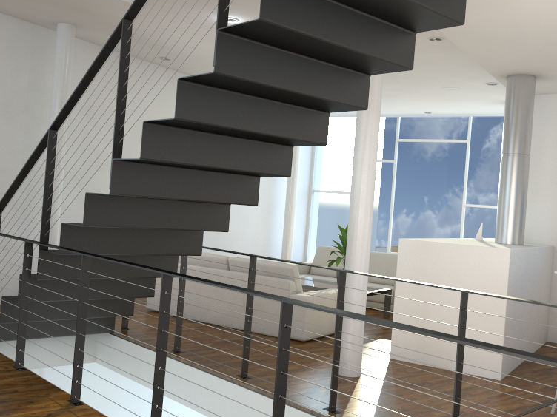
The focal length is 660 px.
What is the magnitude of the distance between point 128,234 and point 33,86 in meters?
2.61

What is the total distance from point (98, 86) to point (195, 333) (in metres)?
2.73

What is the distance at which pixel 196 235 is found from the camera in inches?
157

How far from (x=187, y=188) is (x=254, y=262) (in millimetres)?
706

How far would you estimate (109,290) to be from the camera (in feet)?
13.6

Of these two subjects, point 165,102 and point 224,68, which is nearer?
point 224,68

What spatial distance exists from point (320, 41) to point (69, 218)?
414 centimetres

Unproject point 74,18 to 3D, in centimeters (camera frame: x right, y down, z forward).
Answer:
(-167, -155, 531)

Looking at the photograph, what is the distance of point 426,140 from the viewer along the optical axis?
29.9ft

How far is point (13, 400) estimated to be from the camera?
3061mm

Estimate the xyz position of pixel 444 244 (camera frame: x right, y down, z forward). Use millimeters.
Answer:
(1121, 242, 4453)

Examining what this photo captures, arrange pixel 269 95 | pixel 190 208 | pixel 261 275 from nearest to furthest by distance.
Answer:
1. pixel 269 95
2. pixel 190 208
3. pixel 261 275

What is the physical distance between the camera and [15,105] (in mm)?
5470

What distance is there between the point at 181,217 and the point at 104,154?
3038mm

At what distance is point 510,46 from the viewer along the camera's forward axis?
14.6 ft

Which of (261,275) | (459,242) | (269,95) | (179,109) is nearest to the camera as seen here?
(179,109)

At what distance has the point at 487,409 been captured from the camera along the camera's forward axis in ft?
11.7

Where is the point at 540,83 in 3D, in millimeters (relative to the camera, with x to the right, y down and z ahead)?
(2184, -1048, 5506)

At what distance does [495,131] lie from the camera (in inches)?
341

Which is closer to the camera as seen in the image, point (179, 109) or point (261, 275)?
point (179, 109)

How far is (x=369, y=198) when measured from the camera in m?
4.02

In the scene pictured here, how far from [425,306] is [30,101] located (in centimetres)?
368

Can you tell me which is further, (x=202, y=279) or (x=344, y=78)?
(x=344, y=78)
